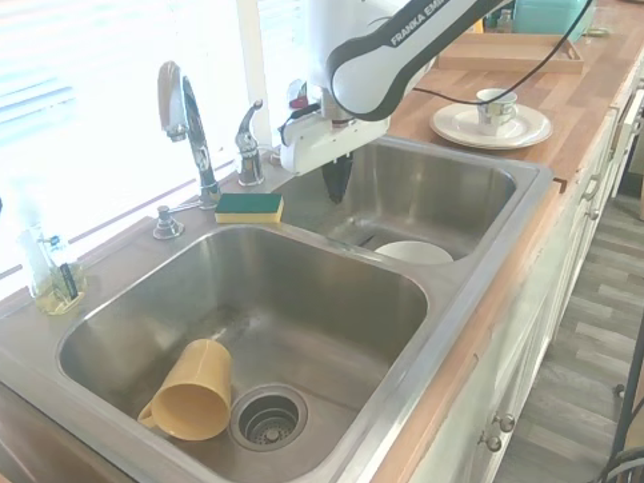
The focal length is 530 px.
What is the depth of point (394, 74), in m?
0.588
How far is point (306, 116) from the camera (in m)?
0.752
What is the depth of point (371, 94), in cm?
60.3
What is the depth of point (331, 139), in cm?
78.9
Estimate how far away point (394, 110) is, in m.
0.623
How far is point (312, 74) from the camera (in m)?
0.731
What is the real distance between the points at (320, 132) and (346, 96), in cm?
15.4
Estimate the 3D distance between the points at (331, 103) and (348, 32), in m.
0.100
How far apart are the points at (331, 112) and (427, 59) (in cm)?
20.8
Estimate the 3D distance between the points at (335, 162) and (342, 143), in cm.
3.6
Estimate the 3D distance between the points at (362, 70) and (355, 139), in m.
0.236
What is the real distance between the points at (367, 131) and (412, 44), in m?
0.276
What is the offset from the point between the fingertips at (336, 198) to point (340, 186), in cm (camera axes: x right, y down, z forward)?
0.7, -1.8, -2.4
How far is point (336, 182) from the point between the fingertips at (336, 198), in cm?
4.5
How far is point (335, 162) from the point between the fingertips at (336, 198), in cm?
8.5
